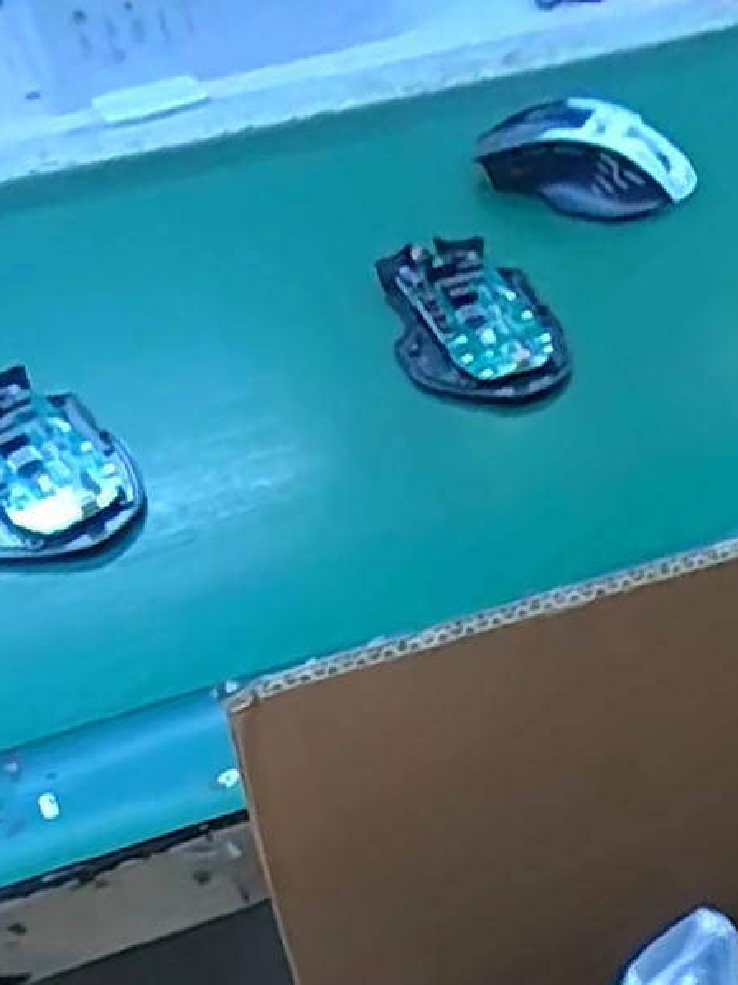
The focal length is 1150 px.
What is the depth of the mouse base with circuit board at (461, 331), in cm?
52.2
